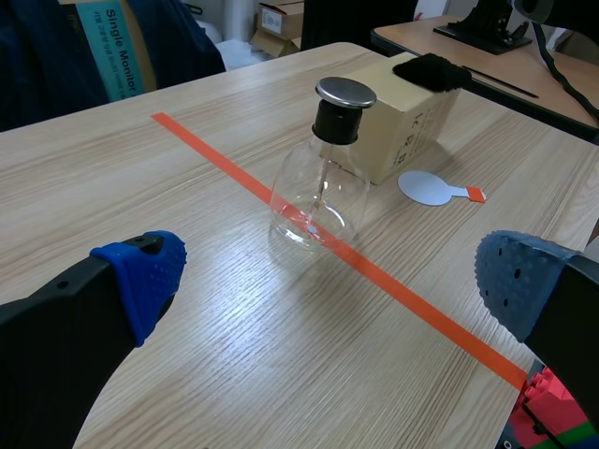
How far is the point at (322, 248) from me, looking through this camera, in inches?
14.4 in.
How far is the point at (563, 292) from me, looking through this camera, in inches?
3.1 in.
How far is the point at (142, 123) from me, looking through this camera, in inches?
19.4 in.
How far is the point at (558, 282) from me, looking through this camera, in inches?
3.2 in.
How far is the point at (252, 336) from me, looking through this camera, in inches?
11.7 in.
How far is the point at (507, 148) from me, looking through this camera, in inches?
22.6 in.
